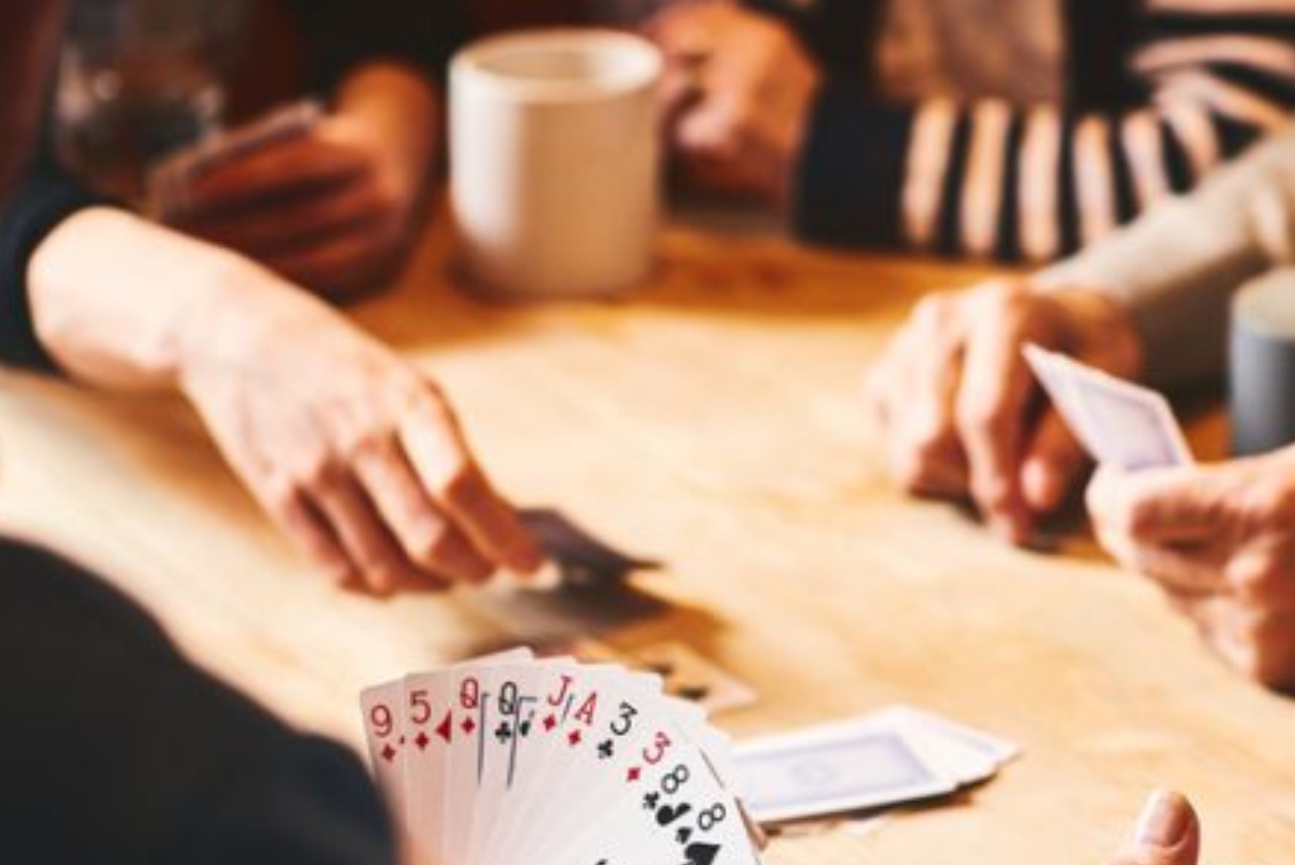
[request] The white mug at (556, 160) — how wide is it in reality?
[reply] 0.09 m
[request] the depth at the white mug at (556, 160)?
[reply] 1.59 m
